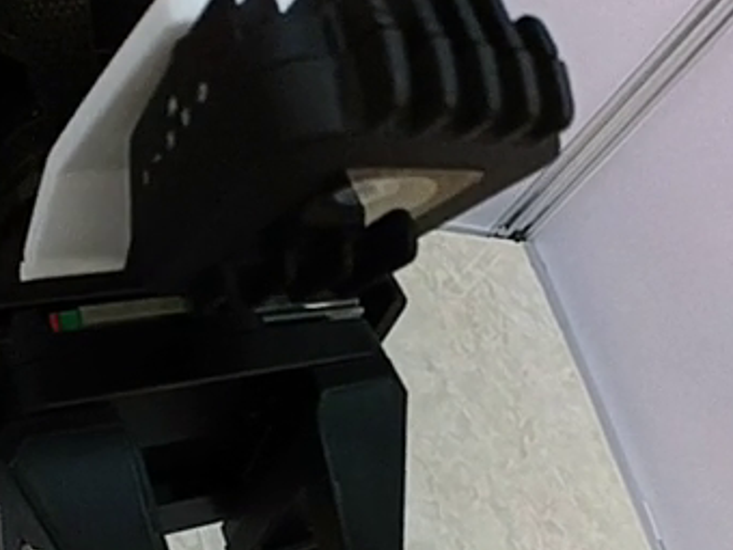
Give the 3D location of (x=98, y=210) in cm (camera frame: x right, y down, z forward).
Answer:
(-4.2, -1.1, 11.2)

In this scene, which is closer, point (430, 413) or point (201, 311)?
point (201, 311)

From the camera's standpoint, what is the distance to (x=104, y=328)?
117 millimetres

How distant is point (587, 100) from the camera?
76.7 centimetres

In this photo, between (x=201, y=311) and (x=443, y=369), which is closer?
(x=201, y=311)

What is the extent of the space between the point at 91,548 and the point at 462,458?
0.54m

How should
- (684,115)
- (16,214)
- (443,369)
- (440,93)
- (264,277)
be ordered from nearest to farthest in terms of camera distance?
1. (440,93)
2. (264,277)
3. (16,214)
4. (443,369)
5. (684,115)

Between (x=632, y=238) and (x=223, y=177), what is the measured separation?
2.487 feet

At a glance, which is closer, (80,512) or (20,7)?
(80,512)

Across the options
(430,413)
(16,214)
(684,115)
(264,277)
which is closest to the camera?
(264,277)

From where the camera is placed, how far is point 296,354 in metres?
0.13

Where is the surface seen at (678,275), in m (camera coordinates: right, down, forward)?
(0.320, -0.006, 0.712)

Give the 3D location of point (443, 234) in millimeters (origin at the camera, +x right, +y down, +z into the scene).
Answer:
(82, -44, 792)

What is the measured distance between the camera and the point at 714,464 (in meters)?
0.65

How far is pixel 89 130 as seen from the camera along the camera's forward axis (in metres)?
0.10

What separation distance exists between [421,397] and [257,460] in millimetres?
494

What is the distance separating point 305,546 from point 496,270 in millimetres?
672

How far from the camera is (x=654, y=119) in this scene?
749 millimetres

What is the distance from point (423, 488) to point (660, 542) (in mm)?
293

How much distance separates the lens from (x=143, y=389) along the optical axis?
0.11m

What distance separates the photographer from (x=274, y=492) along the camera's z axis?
138 mm

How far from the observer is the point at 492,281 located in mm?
781
